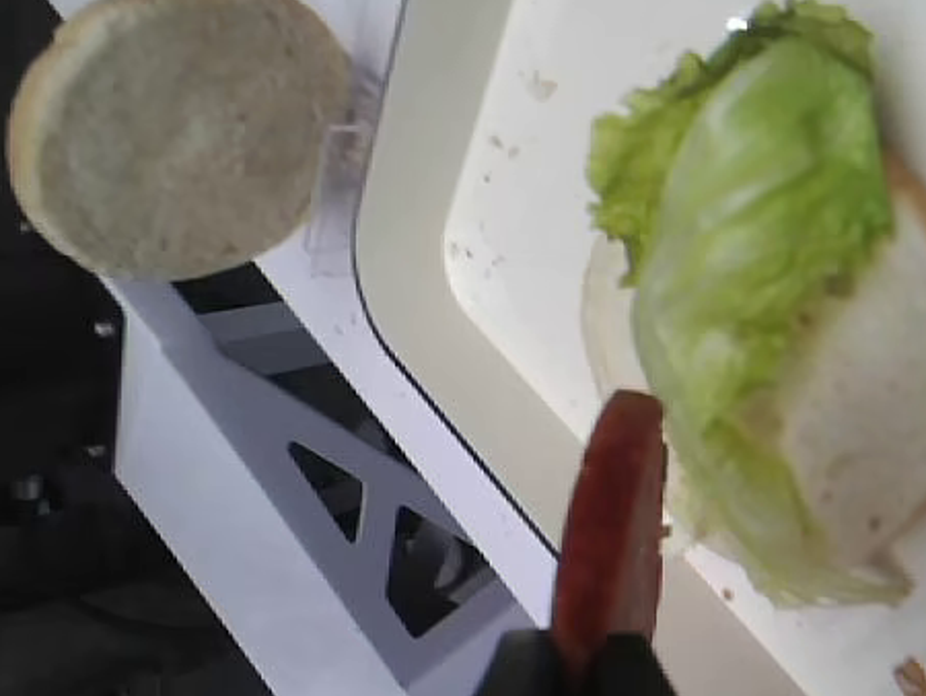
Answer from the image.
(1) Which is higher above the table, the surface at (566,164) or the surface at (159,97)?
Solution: surface at (159,97)
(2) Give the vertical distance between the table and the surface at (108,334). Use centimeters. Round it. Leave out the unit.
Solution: 3
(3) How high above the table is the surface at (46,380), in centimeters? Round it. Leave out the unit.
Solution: 6
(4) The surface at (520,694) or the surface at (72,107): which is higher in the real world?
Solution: surface at (520,694)
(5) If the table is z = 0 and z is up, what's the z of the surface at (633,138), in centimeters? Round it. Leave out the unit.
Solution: 3
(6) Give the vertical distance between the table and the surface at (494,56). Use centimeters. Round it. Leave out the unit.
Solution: 0
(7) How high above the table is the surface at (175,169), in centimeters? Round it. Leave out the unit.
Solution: 6
